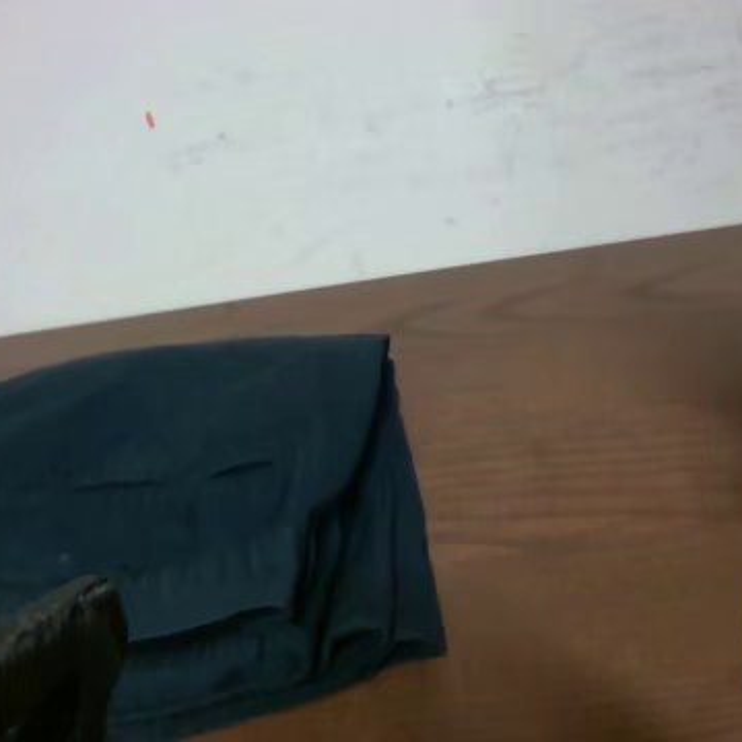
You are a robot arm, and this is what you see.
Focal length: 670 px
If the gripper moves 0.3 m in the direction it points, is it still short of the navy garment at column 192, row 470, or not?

No

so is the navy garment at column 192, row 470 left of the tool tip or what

Yes

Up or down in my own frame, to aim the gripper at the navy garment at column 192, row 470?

Down

